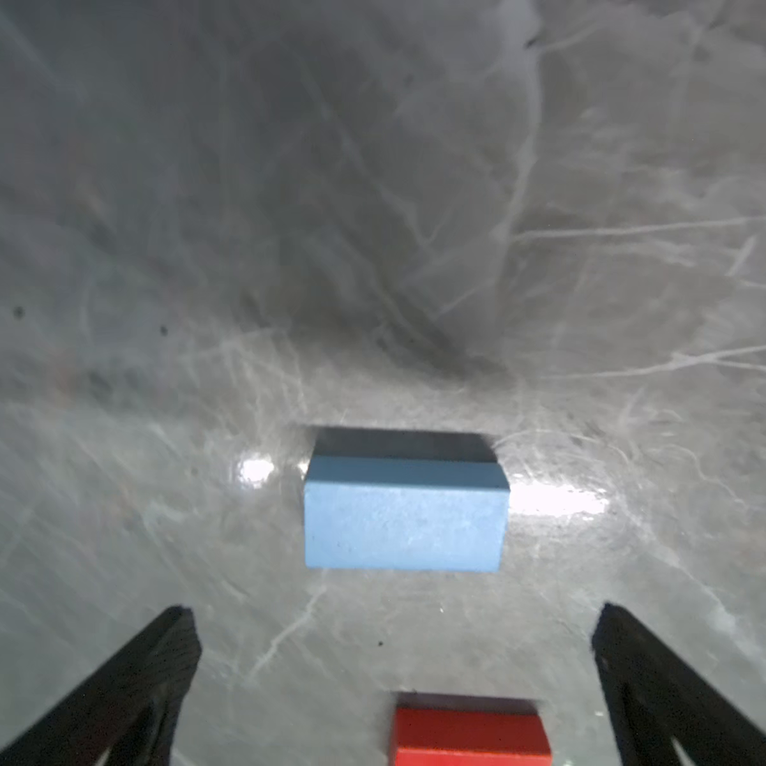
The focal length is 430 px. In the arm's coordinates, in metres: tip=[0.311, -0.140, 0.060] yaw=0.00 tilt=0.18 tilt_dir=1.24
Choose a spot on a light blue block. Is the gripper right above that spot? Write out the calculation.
Light blue block: at (391, 514)
Spot straight below the gripper: (402, 533)
Offset right in the picture ≈ -0.003 m
Offset up in the picture ≈ 0.006 m
Picture right, in the arm's axes = (cos(yaw), sin(yaw)) = (cos(0.00), sin(0.00)) = (1.000, 0.000)
Picture up, in the arm's axes = (-sin(yaw), cos(yaw)) = (0.000, 1.000)
Move = offset right × picture right + offset up × picture up = -0.003 × (1.000, 0.000) + 0.006 × (0.000, 1.000) = (-0.003, 0.006) m
Target = tip + move = (0.311, -0.140) + (-0.003, 0.006) = (0.308, -0.134) m
Distance to move = √((-0.003)² + 0.006²) = 0.007 m
Lined up (within 0.02 m)? 0.007 < 0.02, so yes
